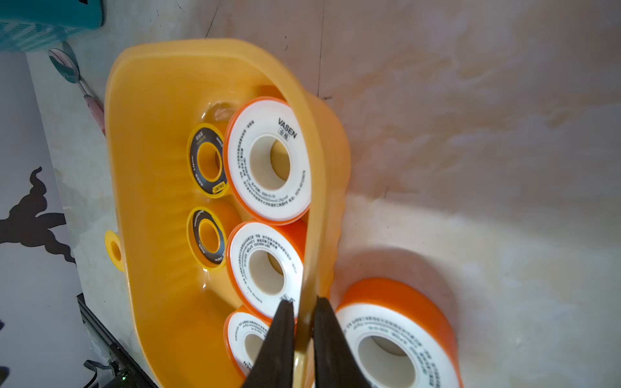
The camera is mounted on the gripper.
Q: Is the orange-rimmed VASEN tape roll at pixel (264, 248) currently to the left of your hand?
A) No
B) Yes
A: B)
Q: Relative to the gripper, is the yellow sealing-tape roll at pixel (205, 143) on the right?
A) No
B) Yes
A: A)
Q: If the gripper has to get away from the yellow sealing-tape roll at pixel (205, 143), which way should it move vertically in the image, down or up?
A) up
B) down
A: B)
